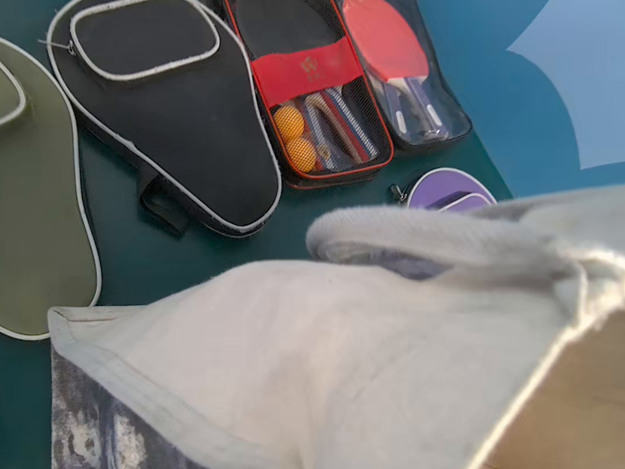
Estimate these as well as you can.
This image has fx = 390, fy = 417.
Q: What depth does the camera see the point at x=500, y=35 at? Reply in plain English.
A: Approximately 64.9 cm.
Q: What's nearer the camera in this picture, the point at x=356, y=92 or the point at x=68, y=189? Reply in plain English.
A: That's the point at x=68, y=189.
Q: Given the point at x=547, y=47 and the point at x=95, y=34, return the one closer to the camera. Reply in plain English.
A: Should be the point at x=95, y=34.
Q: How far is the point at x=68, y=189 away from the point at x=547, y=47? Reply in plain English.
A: Close to 66.4 cm.
